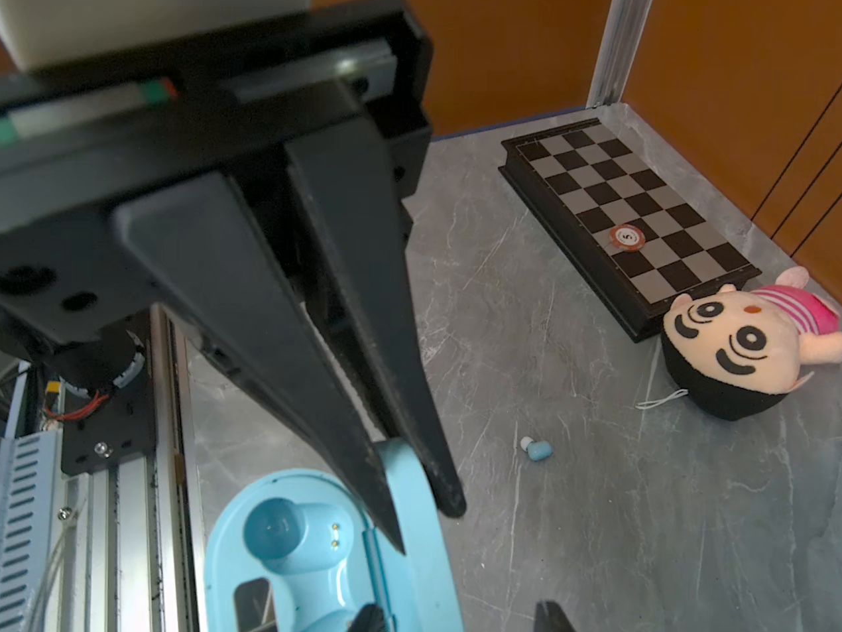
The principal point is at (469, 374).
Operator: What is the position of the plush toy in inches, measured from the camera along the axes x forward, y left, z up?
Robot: (14.7, -9.3, 0.9)
